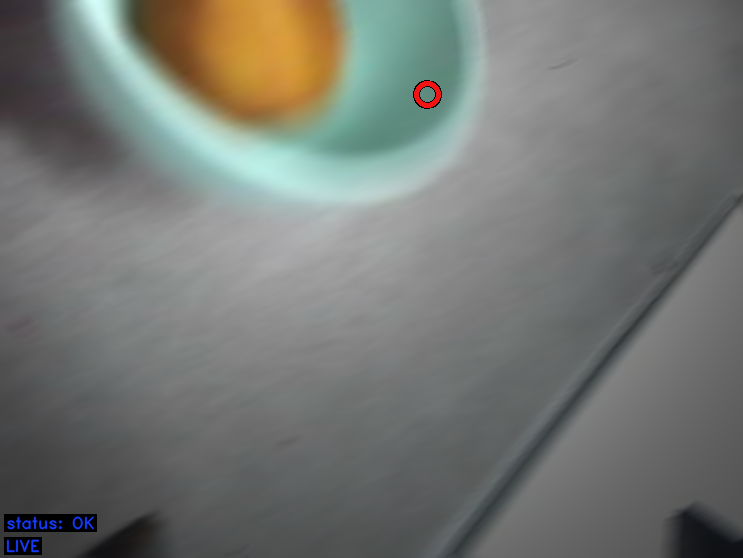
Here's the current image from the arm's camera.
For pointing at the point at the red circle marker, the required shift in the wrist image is up.
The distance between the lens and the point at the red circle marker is 33.2 cm.
